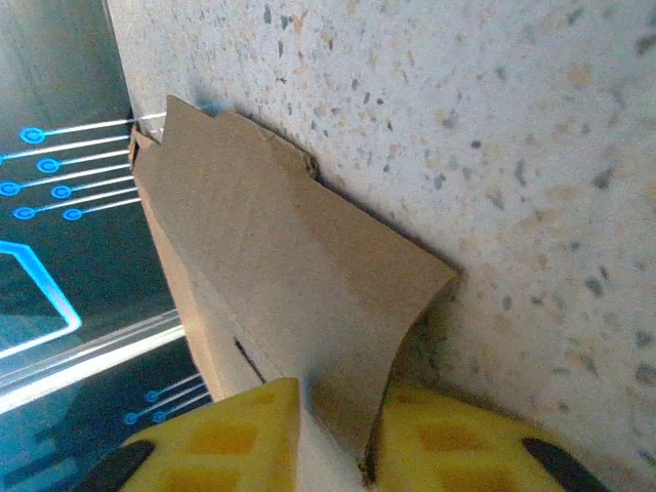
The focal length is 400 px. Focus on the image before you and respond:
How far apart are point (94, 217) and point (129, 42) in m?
0.249

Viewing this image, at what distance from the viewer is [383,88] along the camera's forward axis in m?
0.073

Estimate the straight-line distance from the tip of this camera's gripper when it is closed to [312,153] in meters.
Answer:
0.061

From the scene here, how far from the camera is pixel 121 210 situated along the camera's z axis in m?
0.467

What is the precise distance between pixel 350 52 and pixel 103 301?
623 mm

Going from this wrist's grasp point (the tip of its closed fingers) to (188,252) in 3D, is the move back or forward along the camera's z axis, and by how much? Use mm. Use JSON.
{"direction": "forward", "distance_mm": 67}

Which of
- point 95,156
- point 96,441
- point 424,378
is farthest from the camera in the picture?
point 96,441

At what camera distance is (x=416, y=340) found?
9.1cm

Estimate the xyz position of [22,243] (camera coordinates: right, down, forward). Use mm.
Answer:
(-337, -7, 434)

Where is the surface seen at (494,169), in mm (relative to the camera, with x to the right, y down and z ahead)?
(24, -12, 58)

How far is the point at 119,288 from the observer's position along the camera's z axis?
584 millimetres

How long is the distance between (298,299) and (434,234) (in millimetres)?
39

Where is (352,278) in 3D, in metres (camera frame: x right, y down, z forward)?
(0.005, 0.006, 0.083)

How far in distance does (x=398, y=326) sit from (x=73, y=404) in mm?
735

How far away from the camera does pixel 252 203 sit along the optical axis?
0.116 metres

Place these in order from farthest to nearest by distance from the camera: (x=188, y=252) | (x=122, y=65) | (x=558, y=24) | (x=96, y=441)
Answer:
(x=96, y=441) > (x=122, y=65) > (x=188, y=252) > (x=558, y=24)

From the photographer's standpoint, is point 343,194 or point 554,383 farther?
point 343,194

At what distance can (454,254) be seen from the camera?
0.071 metres

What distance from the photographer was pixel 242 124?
0.122 meters

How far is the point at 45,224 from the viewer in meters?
0.430

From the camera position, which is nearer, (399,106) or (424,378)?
(399,106)

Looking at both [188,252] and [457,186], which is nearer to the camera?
[457,186]

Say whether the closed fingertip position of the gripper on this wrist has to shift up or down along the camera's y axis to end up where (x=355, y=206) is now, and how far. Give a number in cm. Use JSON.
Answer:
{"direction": "up", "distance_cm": 4.4}

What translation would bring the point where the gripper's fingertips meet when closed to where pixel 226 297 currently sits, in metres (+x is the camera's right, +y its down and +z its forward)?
(-0.036, -0.019, 0.039)

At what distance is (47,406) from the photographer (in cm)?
62.2

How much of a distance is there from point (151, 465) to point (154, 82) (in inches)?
9.64

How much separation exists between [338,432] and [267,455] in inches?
1.10
